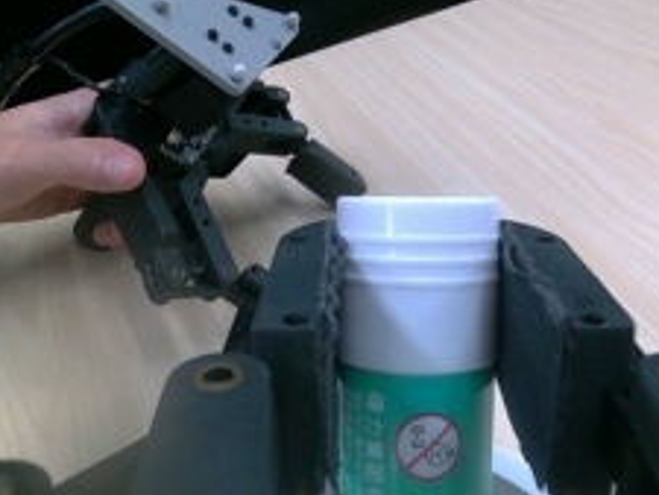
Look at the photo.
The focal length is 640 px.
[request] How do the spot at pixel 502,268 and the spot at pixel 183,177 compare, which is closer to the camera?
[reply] the spot at pixel 502,268
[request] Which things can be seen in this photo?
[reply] A green and white cylindrical container, black gripper jaws, another black gripper device with a metal plate, a person's hand and a light wooden surface.
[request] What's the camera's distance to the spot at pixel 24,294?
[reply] about 0.338 m
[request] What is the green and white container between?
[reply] It is between the two black jaws of the gripper in the foreground.
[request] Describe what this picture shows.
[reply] A black gripper holds a cylindrical container upright while a hand holds a similar black gripper device over a wood-grain surface in the background.
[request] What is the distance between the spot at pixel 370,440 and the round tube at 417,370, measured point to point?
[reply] about 0.013 m
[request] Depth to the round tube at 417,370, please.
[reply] about 0.094 m
